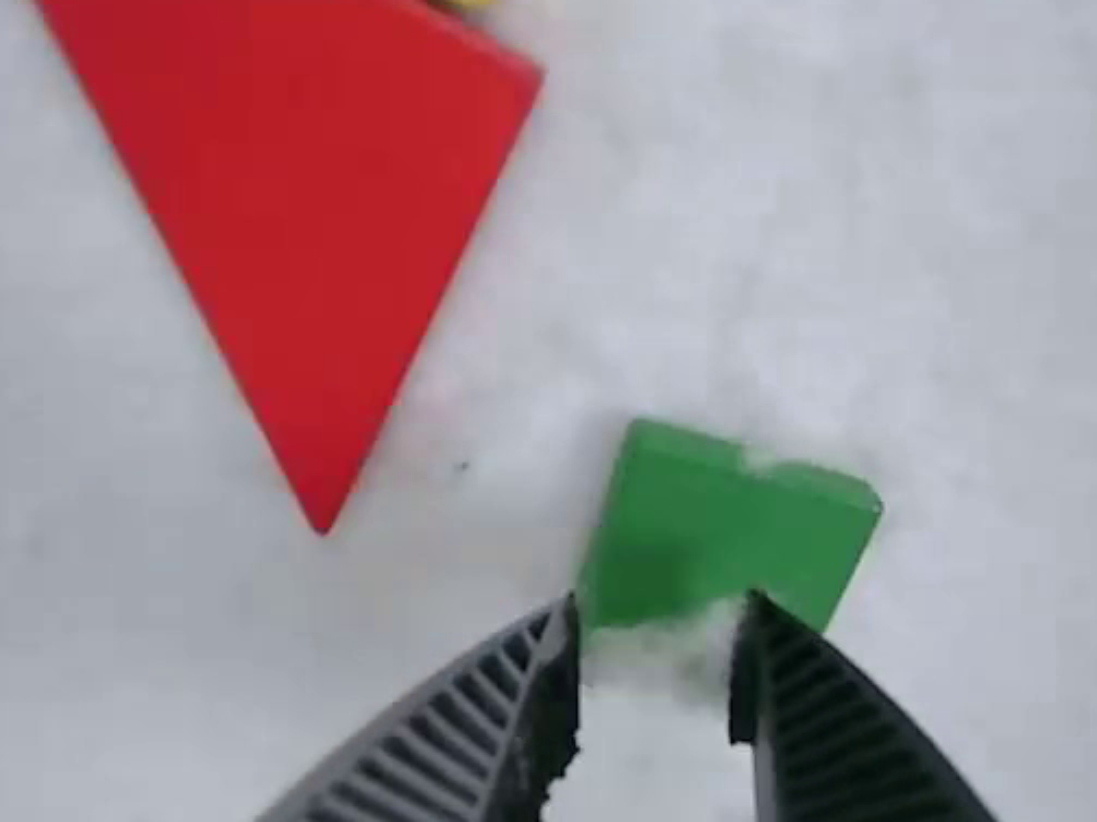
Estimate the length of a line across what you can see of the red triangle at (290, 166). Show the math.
Physical span ≈ 4.6 cm
Endpoints: (161, 234), (511, 50)
Span in pixels = √((511 - 161)² + (234 - 50)²) = 395 px
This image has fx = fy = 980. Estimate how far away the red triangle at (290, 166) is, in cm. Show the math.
Distance = focal length × physical span / span in pixels = 980 × 4.6 / 395 = 11.4 cm
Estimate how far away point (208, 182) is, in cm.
11.2
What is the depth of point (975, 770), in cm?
16.3
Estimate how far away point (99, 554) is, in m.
0.15
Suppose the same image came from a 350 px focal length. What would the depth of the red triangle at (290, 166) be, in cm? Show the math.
Distance = focal length × physical span / span in pixels = 350 × 4.6 / 395 = 4.1 cm
